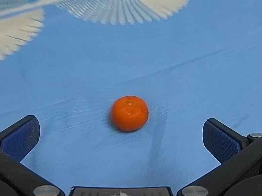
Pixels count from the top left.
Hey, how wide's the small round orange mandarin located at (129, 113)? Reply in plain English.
Best guess: 3.8 cm.
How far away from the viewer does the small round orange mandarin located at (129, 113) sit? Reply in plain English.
23.1 cm, roughly.
